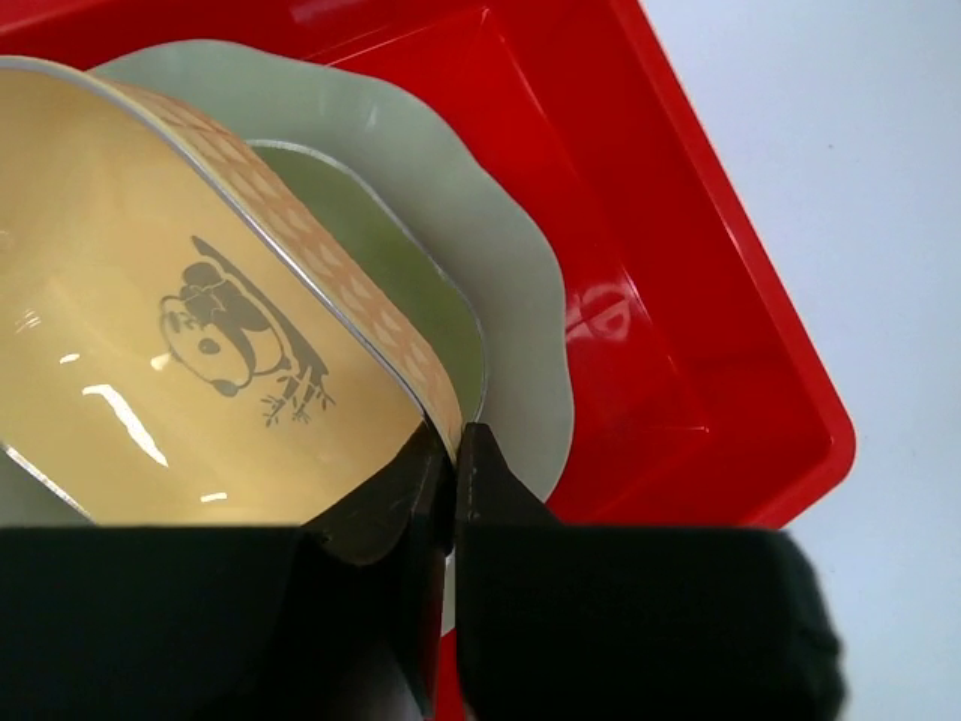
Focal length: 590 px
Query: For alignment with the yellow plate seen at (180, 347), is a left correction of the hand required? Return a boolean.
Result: True
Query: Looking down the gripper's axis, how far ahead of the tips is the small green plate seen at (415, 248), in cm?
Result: 9.8
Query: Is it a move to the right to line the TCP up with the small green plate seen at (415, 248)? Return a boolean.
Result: False
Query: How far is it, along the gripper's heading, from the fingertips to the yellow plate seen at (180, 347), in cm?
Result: 1.7
